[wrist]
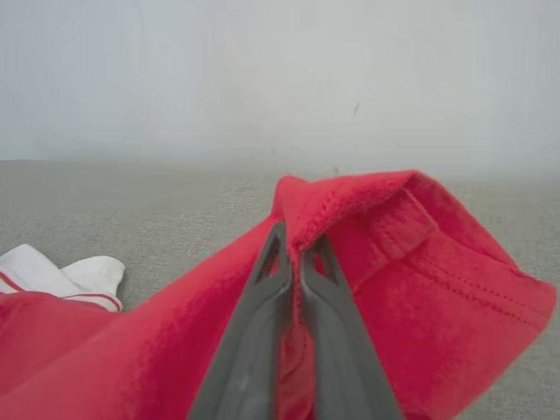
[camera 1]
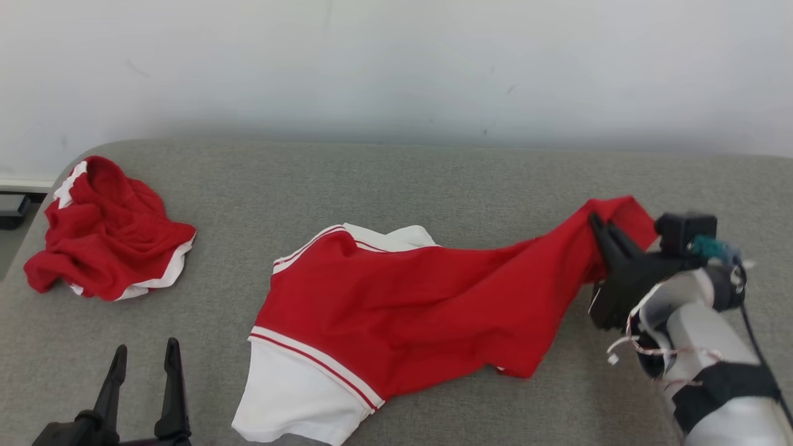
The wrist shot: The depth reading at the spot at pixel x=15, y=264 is 26cm.
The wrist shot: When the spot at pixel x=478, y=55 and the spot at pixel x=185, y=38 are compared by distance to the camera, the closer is the spot at pixel x=478, y=55.
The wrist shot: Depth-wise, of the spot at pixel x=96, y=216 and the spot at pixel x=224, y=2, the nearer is the spot at pixel x=96, y=216.
